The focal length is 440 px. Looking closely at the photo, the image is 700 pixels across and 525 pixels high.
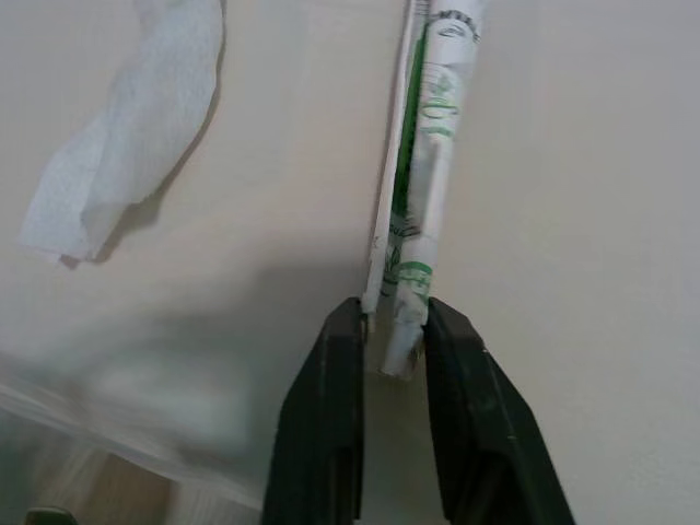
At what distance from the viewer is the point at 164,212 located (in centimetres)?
12.9

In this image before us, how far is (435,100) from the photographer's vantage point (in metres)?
0.107

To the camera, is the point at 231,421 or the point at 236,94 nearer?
the point at 231,421

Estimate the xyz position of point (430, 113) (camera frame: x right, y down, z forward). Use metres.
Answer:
(0.019, -0.034, 0.106)

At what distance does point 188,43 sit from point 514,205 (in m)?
0.112

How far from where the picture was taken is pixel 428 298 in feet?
0.304

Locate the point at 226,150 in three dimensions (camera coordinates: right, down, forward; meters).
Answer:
(-0.039, -0.032, 0.136)

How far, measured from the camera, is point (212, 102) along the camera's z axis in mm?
143

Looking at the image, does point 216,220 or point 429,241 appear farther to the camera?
point 216,220

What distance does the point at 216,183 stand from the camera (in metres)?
0.132

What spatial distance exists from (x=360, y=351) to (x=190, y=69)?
108 millimetres

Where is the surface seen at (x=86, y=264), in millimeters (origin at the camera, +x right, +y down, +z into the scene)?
(-75, 3, 124)

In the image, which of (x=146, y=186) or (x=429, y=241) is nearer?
(x=429, y=241)

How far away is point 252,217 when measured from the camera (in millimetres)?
127

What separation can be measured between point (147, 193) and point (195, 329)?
0.042 metres

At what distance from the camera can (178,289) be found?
0.395 feet

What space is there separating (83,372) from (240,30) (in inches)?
4.70

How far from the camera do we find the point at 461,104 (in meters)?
0.109

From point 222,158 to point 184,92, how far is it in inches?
0.92

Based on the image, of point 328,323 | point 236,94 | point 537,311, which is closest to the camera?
point 328,323

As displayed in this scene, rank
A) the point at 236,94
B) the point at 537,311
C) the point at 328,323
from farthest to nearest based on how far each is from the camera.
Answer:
the point at 236,94
the point at 537,311
the point at 328,323

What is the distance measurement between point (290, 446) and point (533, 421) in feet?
0.126

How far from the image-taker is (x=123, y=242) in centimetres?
12.6
